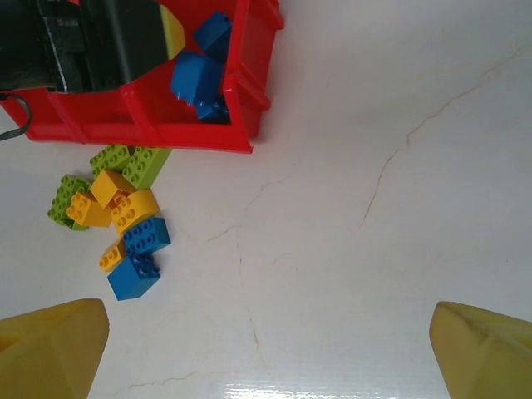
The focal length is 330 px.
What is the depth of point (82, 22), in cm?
19.9
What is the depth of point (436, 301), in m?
0.251
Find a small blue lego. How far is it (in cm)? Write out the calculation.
Pixel: (196, 79)
Edge pixels: (190, 105), (202, 55)
Size in the image = √((202 − 190)² + (105 − 55)²) = 51 px
True size ≈ 4.7 cm
Distance from the camera = focal length × true size ÷ size in the image = 330 × 4.7 ÷ 51 = 30.4 cm
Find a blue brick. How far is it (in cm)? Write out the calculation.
Pixel: (135, 274)
Edge pixels: (116, 294), (152, 258)
Size in the image = √((152 − 116)² + (294 − 258)²) = 51 px
True size ≈ 5.3 cm
Distance from the camera = focal length × true size ÷ size in the image = 330 × 5.3 ÷ 51 = 34.3 cm
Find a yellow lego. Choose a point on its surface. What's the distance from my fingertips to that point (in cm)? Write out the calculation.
Where the fingertips would meet: pixel (269, 316), depth ≈ 9.4 cm
Yellow lego: pixel (86, 211), depth ≈ 38.0 cm
Ahead = object depth − fingertip depth = 38.0 − 9.4 = 28.6 cm
Right of the fingertips ≈ -21.1 cm
Down from the fingertips ≈ -2.0 cm
Straight-line distance = √(ahead² + right² + down²) = √(28.6² + (-21.1)² + (-2.0)²) = 35.6 cm
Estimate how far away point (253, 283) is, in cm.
31.8
